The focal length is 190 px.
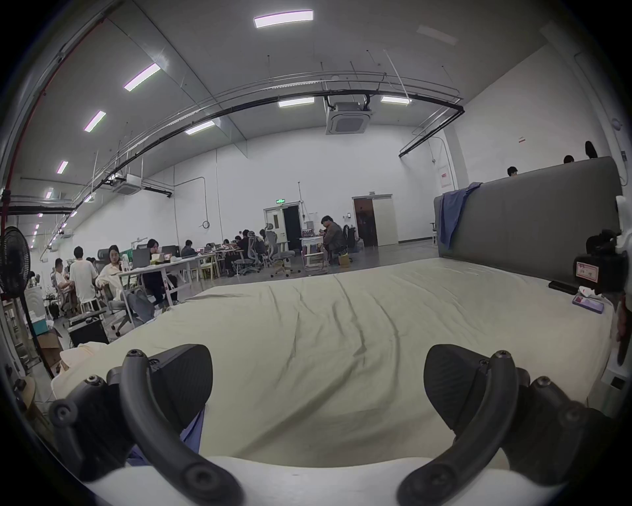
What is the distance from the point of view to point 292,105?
5044 mm

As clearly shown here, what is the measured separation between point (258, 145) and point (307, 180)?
2.672m

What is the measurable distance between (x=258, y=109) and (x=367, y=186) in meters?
5.012

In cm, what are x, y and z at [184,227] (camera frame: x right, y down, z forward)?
(-597.4, -120.3, 709.0)

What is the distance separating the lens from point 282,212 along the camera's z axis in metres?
7.166

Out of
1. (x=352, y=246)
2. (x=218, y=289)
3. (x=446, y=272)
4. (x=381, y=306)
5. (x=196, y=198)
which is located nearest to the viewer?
(x=381, y=306)

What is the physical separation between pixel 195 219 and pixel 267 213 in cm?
339.4

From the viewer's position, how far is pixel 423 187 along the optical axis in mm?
6939

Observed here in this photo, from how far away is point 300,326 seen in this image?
620 mm

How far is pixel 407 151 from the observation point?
239.68 inches

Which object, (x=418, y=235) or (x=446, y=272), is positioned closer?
(x=446, y=272)

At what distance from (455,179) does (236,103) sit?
8.241m

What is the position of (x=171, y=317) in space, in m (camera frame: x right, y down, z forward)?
(-0.771, 0.338, 0.765)

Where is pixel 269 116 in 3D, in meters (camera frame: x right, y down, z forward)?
(-1.687, -4.949, 5.461)

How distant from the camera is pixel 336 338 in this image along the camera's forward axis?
515mm

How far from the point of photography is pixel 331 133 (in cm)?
401.6

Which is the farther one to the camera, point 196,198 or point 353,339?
point 196,198

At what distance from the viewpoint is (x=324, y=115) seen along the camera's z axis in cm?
582.5

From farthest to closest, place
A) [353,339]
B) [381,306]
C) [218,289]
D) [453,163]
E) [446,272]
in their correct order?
1. [453,163]
2. [218,289]
3. [446,272]
4. [381,306]
5. [353,339]

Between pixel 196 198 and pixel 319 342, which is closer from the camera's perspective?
pixel 319 342

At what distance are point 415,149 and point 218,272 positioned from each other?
905.9cm

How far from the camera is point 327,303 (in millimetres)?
813

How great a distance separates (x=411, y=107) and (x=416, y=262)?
725.6 centimetres
